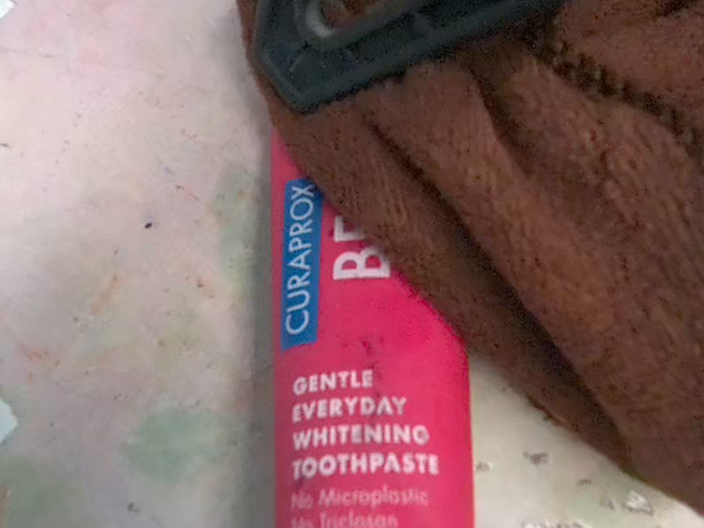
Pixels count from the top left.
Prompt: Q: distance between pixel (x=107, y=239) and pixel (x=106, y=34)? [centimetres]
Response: 4.6 cm

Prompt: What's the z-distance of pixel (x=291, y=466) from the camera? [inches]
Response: 3.6 in

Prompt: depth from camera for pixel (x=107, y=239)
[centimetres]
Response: 12.4 cm

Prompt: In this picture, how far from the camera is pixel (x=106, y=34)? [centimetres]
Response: 13.9 cm

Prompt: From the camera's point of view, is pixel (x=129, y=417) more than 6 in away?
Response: no

